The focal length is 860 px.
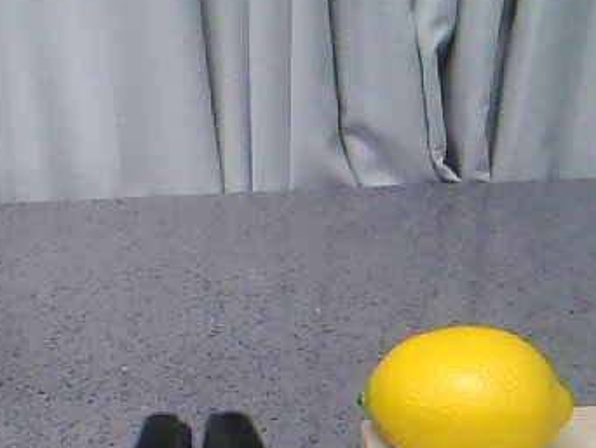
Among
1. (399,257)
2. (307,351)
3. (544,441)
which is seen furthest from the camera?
(399,257)

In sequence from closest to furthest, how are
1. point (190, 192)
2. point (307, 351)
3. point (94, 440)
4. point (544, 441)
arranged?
point (544, 441), point (94, 440), point (307, 351), point (190, 192)

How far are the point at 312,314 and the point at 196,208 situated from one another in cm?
18.5

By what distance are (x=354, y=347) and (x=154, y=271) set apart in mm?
166

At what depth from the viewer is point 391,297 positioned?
23.56 inches

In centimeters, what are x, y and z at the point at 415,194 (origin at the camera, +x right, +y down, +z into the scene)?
(9.9, -2.5, 74.7)

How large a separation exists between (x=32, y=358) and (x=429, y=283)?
0.277 metres

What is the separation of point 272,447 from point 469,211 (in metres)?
0.330

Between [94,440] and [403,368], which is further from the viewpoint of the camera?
[94,440]

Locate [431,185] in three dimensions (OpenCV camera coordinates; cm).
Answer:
(11.4, -3.3, 76.6)

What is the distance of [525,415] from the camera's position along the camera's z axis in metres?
0.388

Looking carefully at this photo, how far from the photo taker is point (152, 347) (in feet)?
1.763

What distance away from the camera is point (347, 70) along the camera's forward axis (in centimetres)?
72.1

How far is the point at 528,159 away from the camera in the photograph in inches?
30.30

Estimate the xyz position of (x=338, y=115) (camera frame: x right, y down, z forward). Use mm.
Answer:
(34, -92, 741)

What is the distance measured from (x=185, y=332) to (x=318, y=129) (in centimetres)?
24.6

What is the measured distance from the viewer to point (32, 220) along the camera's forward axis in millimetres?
692

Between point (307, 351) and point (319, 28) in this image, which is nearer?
point (307, 351)

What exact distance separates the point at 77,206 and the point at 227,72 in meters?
0.170

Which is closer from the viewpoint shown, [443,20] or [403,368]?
[403,368]

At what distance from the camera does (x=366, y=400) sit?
1.384 ft

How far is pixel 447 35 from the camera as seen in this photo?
0.688m

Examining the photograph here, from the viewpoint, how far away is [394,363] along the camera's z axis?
0.412 metres
